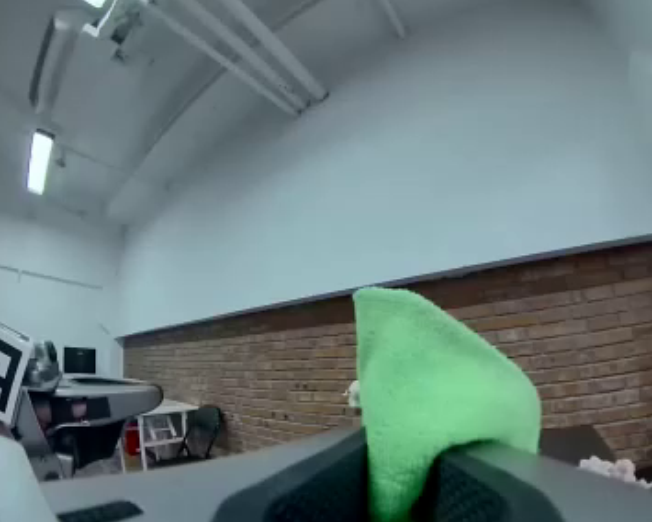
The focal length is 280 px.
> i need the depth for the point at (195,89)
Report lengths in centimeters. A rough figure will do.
220cm
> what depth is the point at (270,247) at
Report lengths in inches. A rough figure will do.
67in
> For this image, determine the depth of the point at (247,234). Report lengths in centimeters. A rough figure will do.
190cm
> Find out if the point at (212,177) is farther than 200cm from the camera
yes
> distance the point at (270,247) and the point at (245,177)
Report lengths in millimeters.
754mm
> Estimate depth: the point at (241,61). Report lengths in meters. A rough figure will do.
1.58m
